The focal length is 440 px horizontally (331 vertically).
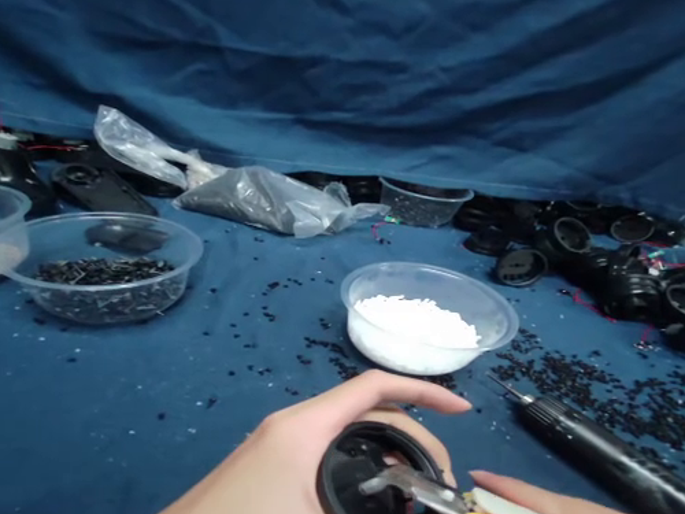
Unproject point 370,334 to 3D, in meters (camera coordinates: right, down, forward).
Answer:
(0.022, 0.078, 0.322)

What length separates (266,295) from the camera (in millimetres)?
406

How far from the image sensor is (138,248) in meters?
0.437

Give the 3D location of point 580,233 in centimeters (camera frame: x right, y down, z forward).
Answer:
(28.8, -3.7, 53.6)

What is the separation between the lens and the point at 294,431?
0.148 meters

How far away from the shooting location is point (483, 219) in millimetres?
653

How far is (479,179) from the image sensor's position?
65.2 centimetres

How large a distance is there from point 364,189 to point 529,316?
33.6cm

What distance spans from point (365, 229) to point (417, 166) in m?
0.155

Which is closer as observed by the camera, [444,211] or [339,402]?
[339,402]

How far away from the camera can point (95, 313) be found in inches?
12.58

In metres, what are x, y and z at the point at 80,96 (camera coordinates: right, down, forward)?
(-0.321, -0.258, 0.580)

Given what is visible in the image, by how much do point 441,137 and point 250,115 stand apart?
256 millimetres

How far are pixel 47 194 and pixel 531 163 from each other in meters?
0.609

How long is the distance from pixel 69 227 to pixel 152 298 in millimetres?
162

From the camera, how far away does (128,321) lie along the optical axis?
1.081ft

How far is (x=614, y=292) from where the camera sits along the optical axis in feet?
1.561

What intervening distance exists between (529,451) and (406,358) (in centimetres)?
11.7

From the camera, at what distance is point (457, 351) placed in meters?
0.325
